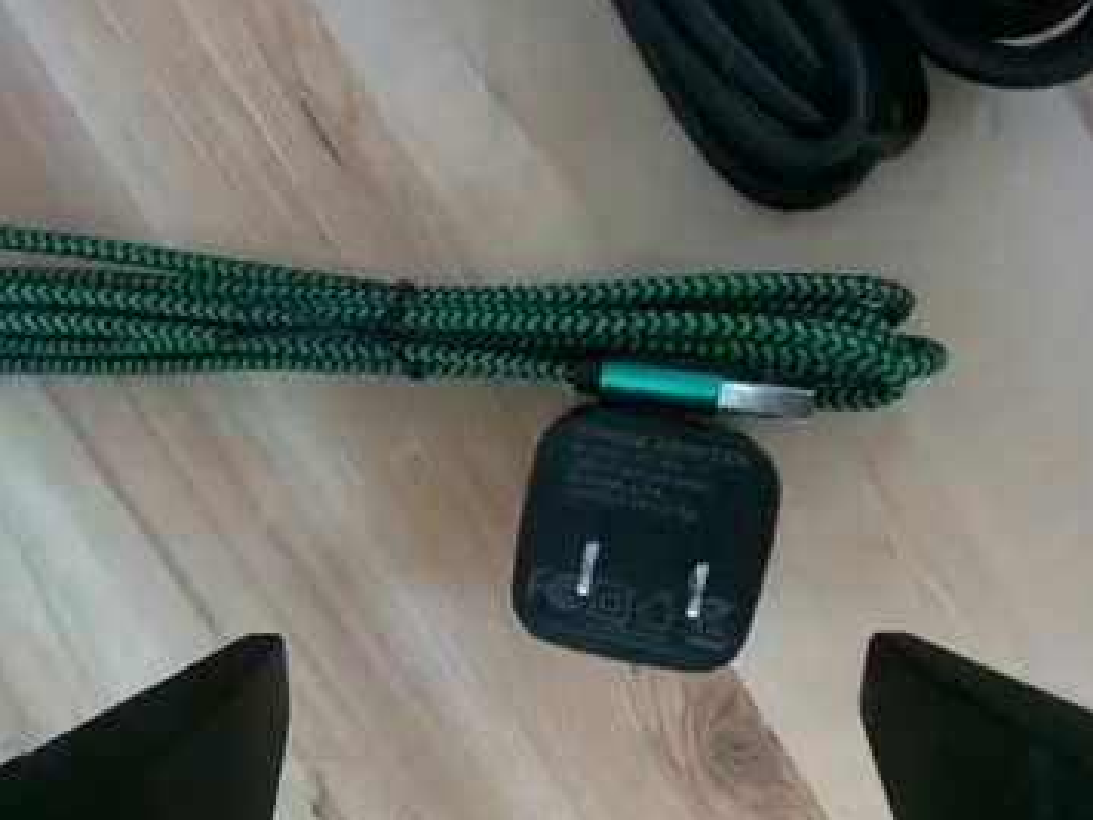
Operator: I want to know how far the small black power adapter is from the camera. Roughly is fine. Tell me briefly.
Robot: I'd say 13 centimeters.
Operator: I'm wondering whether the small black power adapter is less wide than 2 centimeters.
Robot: no
